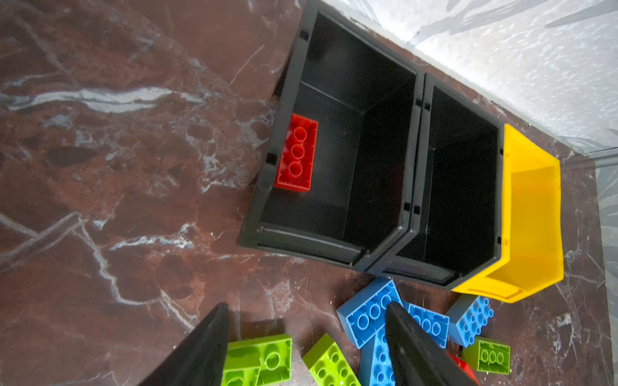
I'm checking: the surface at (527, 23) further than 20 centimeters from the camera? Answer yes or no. Yes.
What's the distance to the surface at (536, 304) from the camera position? 36.0 centimeters.
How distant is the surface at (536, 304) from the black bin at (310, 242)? 44.4 centimeters.
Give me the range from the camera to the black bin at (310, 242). 17.4 centimeters.
